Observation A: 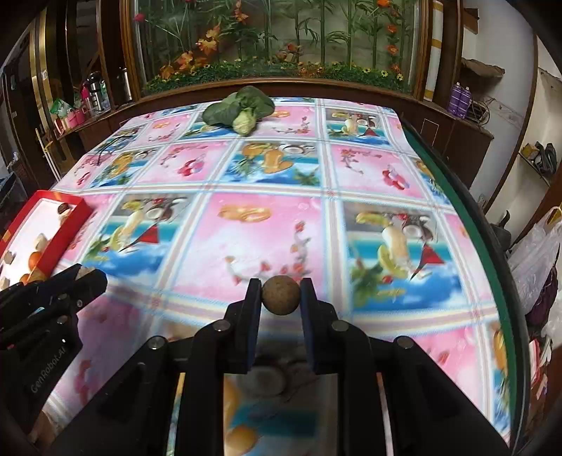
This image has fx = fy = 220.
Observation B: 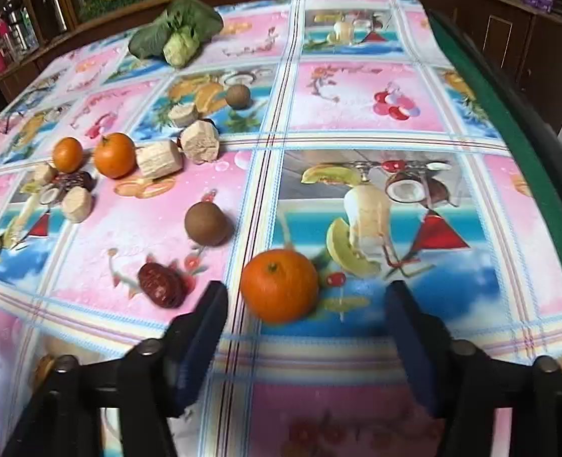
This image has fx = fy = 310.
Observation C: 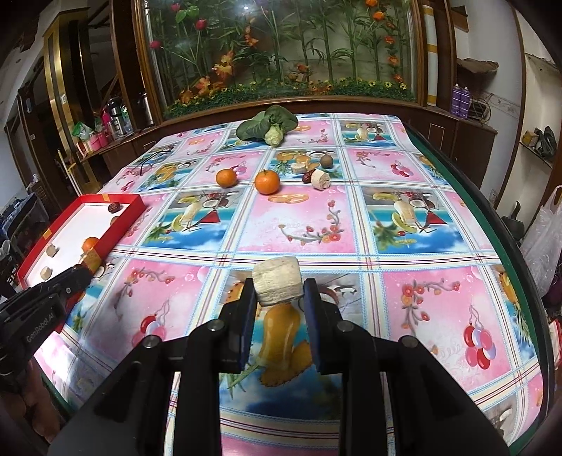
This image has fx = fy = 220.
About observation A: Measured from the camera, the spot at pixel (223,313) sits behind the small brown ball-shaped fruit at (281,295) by 4.7cm.
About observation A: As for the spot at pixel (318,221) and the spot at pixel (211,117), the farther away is the spot at pixel (211,117).
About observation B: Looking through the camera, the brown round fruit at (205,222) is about 15.7cm away.
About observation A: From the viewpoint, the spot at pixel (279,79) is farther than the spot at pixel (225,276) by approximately 78.4cm.
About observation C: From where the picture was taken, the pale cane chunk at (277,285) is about 11.3cm away.
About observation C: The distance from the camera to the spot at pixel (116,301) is 18.4cm.
